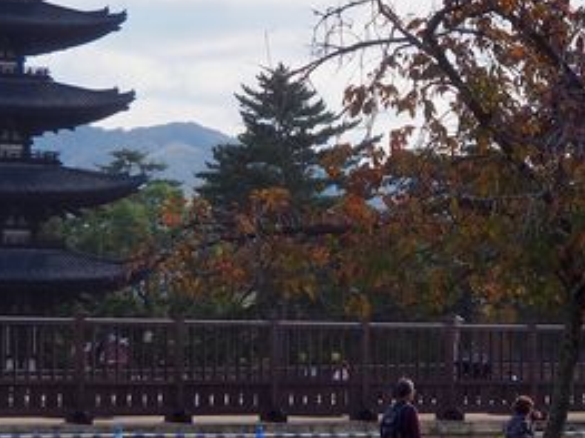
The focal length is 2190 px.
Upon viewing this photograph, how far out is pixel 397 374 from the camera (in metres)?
35.8

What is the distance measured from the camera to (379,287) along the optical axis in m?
21.4

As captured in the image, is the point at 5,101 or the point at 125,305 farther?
the point at 125,305

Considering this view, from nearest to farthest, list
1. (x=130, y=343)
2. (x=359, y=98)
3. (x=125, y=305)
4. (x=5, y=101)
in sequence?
1. (x=359, y=98)
2. (x=130, y=343)
3. (x=5, y=101)
4. (x=125, y=305)

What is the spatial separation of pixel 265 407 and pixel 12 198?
16.5 meters

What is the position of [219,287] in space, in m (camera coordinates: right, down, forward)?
(-0.70, 0.66, 21.18)

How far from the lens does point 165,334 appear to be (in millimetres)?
34669

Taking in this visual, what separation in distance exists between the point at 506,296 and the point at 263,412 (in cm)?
1346

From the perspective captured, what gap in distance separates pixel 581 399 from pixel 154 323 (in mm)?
8562

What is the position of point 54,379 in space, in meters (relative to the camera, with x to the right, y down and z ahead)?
(-3.61, 2.43, 33.78)

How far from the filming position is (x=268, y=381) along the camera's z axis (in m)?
34.9

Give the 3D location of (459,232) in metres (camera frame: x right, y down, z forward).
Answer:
(1.55, 0.13, 20.24)

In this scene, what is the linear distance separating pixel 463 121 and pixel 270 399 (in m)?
15.2

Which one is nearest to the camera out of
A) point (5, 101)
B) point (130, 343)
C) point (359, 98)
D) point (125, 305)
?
point (359, 98)

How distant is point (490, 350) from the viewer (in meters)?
36.6

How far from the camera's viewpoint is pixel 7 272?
4888cm

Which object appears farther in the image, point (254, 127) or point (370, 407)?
point (254, 127)

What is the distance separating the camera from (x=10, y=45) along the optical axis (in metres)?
51.8

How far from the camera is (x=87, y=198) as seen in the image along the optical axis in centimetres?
5112

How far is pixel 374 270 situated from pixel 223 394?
1474cm

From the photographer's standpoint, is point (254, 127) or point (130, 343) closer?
point (130, 343)

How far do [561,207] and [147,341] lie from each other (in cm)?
1635

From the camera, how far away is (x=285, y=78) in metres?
22.9
